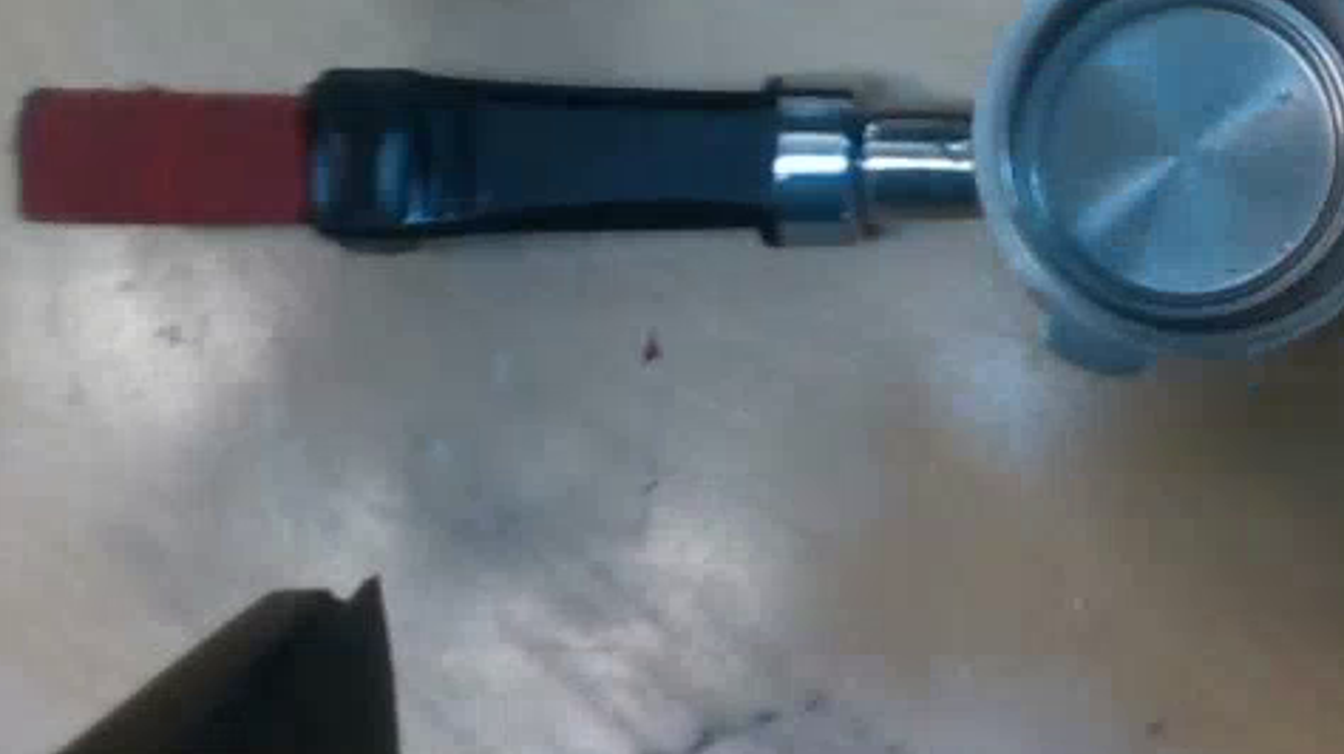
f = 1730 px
Planning a pinch grasp on the handle @ <421, 154>: how wide is it, in centimeters? Just the number.
2.1
Need the handle @ <421, 154>'s length. [centimeters] Just the number.
6.7
What distance is the handle @ <421, 154> from the camera at, in centimeters? Just the number.
24.9
